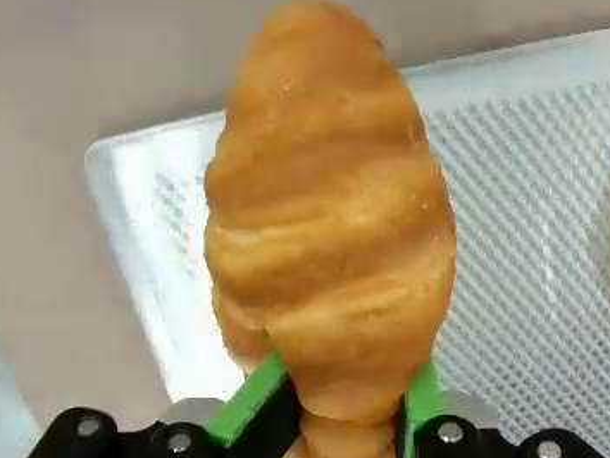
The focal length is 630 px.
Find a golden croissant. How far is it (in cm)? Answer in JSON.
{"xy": [329, 235], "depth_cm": 11.3}
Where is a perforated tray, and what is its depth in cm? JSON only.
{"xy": [547, 135], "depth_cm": 31.2}
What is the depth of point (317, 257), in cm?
11.4
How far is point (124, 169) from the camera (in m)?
0.311
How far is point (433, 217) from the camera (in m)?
0.118
